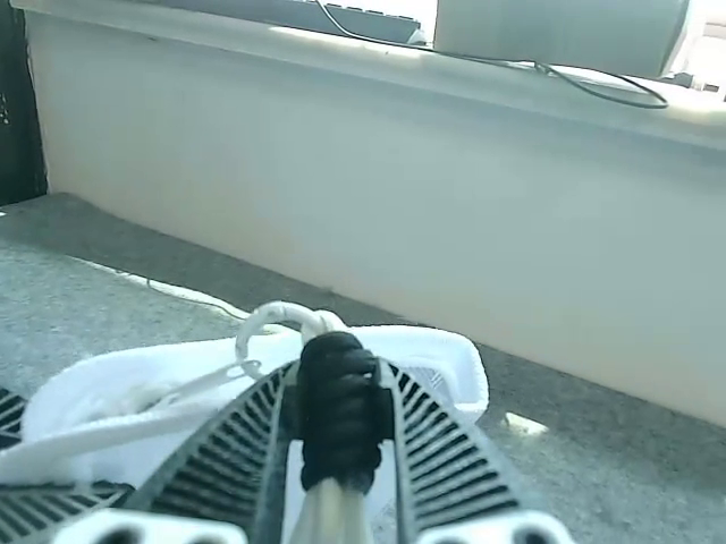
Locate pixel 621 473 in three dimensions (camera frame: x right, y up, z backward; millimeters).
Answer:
(182, -149, -380)

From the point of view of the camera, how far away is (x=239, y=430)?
0.302ft

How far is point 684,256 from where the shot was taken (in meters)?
0.416

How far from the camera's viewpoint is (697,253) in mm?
411

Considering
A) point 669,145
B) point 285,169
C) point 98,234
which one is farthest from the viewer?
point 98,234

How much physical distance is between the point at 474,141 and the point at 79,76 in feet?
1.567

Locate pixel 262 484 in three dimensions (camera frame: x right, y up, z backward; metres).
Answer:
(-0.018, -0.034, -0.082)

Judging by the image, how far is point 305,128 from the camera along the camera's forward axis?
1.667 feet

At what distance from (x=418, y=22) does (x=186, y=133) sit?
11.25 inches

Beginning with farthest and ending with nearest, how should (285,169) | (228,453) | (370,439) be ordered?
(285,169), (370,439), (228,453)

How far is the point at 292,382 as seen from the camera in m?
0.113

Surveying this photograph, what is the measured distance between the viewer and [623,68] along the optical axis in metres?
0.385

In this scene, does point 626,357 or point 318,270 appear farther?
point 318,270

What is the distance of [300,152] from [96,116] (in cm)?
28.4

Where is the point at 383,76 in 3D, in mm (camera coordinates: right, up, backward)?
(7, 167, -437)

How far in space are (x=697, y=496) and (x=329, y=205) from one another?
0.397m

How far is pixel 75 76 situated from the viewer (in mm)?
608

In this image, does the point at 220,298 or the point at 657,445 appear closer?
the point at 657,445

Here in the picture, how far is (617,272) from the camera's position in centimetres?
44.1

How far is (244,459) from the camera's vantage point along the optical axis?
87mm

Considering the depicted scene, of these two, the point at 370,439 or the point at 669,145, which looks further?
the point at 669,145

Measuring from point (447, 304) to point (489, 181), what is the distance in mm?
132

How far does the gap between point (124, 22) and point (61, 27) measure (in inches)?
5.68
